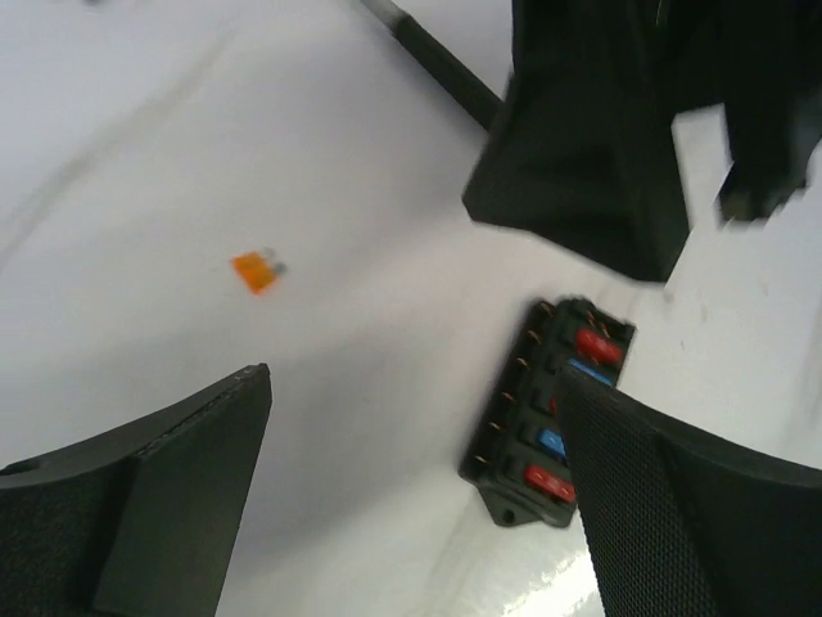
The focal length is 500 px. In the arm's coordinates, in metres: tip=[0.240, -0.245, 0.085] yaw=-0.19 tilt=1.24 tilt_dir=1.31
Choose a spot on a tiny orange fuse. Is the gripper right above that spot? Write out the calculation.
Tiny orange fuse: at (258, 269)
Spot straight below the gripper: (357, 411)
Gap right in the picture: about -0.048 m
Gap up in the picture: about 0.063 m
Picture right, in the arm's axes = (cos(yaw), sin(yaw)) = (cos(-0.19), sin(-0.19)) = (0.982, -0.189)
Picture up, in the arm's axes = (-sin(yaw), cos(yaw)) = (0.189, 0.982)
Move = gap right * picture right + gap up * picture up = -0.048 * (0.982, -0.189) + 0.063 * (0.189, 0.982) = (-0.035, 0.071) m
Goal = tip + move = (0.240, -0.245) + (-0.035, 0.071) = (0.205, -0.174) m
Distance to move = sqrt((-0.035)^2 + 0.071^2) = 0.079 m
Lined up (within 0.02 m)? 0.079 >= 0.02, so no
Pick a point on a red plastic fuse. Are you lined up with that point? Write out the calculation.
Red plastic fuse: at (592, 346)
Spot straight below the gripper: (357, 411)
Gap right in the picture: about 0.095 m
Gap up in the picture: about 0.025 m
Picture right, in the arm's axes = (cos(yaw), sin(yaw)) = (cos(-0.19), sin(-0.19)) = (0.982, -0.189)
Picture up, in the arm's axes = (-sin(yaw), cos(yaw)) = (0.189, 0.982)
Move = gap right * picture right + gap up * picture up = 0.095 * (0.982, -0.189) + 0.025 * (0.189, 0.982) = (0.098, 0.007) m
Goal = tip + move = (0.240, -0.245) + (0.098, 0.007) = (0.338, -0.238) m
Distance to move = sqrt(0.098^2 + 0.007^2) = 0.098 m
Lined up (within 0.02 m)? 0.098 >= 0.02, so no
